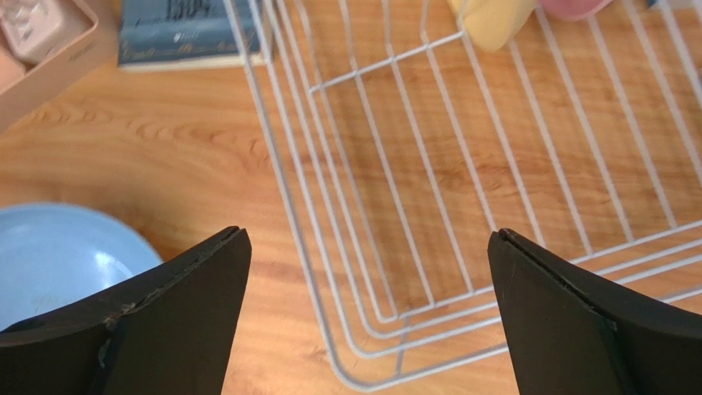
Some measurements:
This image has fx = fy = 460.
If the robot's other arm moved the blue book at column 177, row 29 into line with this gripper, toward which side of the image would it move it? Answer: right
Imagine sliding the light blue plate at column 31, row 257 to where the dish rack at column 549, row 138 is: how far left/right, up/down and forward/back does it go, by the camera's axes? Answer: 41.7 cm right, 9.5 cm up and 0.8 cm back
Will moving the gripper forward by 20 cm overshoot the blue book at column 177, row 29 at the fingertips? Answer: no
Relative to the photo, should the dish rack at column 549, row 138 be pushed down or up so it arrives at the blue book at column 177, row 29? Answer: up
